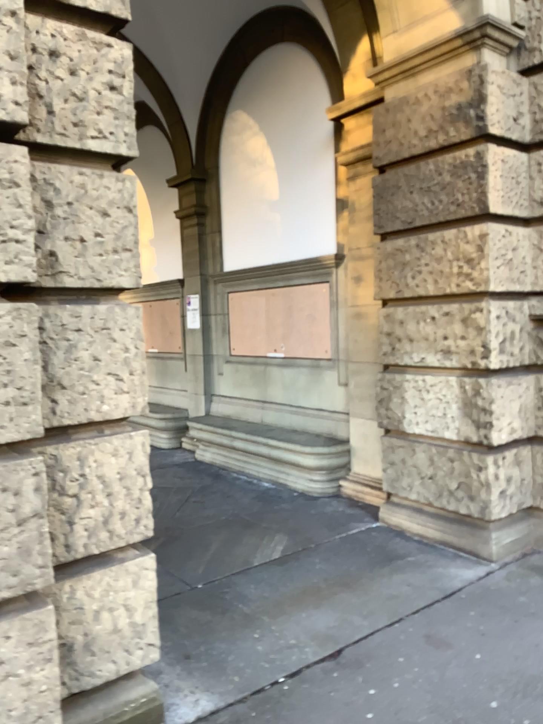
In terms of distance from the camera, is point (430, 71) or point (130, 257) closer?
point (130, 257)

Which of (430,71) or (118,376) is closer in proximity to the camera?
(118,376)

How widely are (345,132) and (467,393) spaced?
2347 mm

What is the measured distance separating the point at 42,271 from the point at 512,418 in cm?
306

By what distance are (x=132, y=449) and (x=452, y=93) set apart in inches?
127

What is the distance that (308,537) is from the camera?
4387 mm

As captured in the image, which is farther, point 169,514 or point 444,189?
point 169,514

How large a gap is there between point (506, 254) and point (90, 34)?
2823 millimetres

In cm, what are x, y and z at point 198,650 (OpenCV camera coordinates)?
(-36, 149, 296)

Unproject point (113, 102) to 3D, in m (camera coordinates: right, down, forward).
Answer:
(-0.60, -0.96, 2.26)

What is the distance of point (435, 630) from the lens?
3115 millimetres

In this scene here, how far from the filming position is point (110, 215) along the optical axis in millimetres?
2262

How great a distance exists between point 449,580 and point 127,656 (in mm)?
2165

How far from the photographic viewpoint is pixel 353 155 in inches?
187

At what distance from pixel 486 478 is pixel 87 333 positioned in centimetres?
290

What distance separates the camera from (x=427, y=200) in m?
4.21

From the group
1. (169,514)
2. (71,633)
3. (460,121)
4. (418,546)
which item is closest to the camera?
(71,633)

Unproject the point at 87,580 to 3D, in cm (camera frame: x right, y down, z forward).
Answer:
(-70, 86, 226)

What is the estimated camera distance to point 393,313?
15.0ft

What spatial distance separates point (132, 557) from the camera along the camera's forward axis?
2.37m

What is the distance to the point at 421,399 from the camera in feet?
14.3

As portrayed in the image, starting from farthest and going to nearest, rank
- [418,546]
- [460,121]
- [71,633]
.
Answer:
[418,546] → [460,121] → [71,633]

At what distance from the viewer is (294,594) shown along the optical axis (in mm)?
3555
